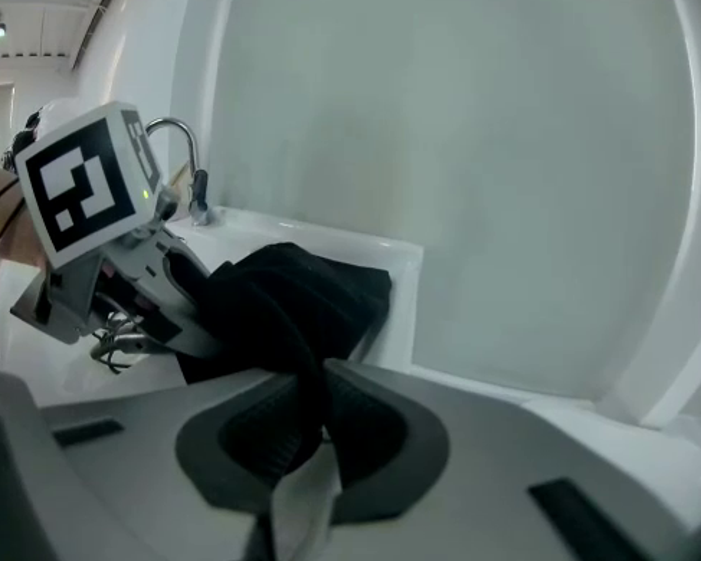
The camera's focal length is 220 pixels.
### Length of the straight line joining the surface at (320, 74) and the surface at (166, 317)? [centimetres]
63.4 centimetres

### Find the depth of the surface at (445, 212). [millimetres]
474 millimetres

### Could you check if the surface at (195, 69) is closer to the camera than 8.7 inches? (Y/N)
N

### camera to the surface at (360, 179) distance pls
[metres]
0.498 metres

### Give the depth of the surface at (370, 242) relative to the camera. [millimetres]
403 millimetres

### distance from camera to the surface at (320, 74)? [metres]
0.409 metres

